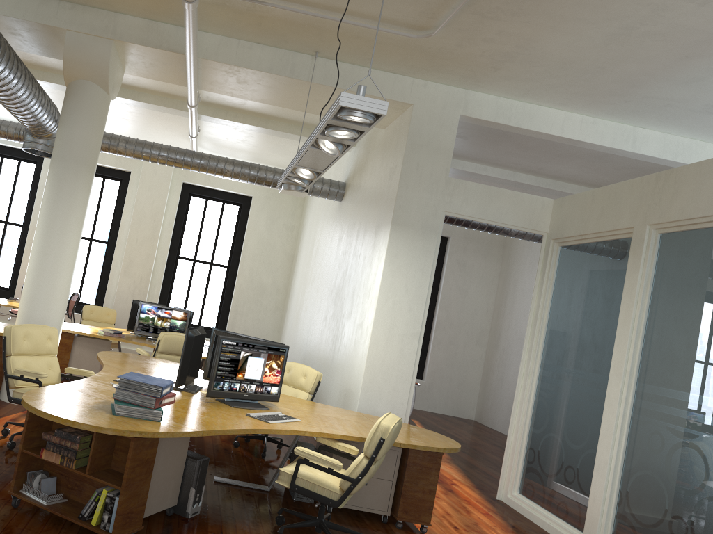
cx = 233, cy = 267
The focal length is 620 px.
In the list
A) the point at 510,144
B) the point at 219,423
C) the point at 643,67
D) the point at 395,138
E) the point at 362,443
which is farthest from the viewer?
the point at 510,144

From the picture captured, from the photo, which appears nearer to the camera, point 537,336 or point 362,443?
point 362,443

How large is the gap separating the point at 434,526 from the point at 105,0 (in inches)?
239

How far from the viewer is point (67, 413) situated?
3681mm

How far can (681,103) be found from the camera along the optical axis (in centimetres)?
627

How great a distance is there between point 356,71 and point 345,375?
356cm

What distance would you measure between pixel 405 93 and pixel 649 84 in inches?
91.2

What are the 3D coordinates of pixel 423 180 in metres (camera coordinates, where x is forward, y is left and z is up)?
(6.89, -2.13, 0.97)

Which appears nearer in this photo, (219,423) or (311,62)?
(219,423)

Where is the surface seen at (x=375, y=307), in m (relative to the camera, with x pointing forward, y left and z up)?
(6.80, -1.57, -0.45)

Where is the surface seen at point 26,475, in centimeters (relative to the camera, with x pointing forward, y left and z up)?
(408, 137, -138)

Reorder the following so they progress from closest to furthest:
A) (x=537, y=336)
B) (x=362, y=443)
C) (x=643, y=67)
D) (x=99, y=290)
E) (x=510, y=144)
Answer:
(x=362, y=443) → (x=643, y=67) → (x=537, y=336) → (x=510, y=144) → (x=99, y=290)

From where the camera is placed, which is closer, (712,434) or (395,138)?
(712,434)

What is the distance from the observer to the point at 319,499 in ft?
13.6

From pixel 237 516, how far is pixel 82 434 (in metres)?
1.50

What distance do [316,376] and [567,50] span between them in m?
4.04

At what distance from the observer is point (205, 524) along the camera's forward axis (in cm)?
436

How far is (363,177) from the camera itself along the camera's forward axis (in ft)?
28.4

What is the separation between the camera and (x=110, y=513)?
12.0 ft

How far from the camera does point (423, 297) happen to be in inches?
269

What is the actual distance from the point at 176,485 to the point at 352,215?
17.8 feet

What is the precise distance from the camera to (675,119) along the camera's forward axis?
669 cm

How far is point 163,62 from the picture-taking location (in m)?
7.17
